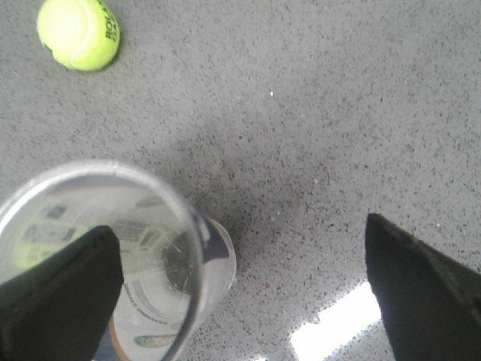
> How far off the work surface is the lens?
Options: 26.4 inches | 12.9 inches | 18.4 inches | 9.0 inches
12.9 inches
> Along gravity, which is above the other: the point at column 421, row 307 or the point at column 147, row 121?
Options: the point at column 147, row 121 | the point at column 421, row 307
the point at column 421, row 307
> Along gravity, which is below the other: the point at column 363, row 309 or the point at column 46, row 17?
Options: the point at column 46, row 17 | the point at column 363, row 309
the point at column 363, row 309
